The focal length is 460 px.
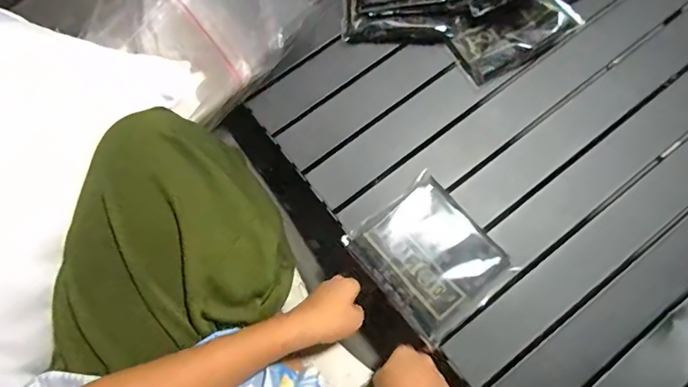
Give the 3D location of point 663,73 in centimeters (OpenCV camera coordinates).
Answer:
(38.5, -14.5, 58.1)

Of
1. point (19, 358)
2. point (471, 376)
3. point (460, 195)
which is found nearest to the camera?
point (19, 358)

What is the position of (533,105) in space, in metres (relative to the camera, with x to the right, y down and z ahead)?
(0.225, -0.105, 0.561)

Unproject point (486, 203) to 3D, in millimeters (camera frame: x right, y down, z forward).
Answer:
(157, 11, 522)

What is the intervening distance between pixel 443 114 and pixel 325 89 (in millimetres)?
144

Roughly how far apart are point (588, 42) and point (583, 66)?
0.035 metres

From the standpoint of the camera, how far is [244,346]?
39.4 centimetres

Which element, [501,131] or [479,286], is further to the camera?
[501,131]

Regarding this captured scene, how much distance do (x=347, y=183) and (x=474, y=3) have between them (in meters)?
0.263

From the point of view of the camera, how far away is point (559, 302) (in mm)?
497

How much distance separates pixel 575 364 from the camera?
18.94 inches

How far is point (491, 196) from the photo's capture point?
524 mm

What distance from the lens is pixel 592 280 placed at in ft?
1.655

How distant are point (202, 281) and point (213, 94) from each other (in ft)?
0.781

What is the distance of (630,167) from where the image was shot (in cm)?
54.4

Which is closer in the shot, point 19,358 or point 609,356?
point 19,358

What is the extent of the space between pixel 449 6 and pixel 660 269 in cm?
37.1

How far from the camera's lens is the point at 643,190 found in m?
0.535

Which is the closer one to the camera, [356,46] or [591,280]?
[591,280]

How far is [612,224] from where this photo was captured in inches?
20.65

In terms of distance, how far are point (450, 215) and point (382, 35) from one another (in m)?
0.238

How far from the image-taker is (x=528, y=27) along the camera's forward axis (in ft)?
1.851

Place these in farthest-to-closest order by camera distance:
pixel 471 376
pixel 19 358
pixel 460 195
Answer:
pixel 460 195
pixel 471 376
pixel 19 358
